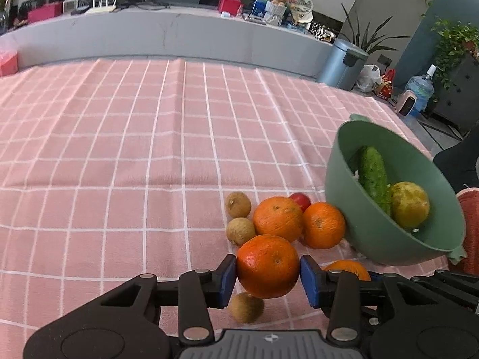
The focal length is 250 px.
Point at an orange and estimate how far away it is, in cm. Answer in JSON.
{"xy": [268, 266], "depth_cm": 14.1}
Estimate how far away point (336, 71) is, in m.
1.424
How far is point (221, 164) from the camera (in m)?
0.286
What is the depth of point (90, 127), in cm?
25.8
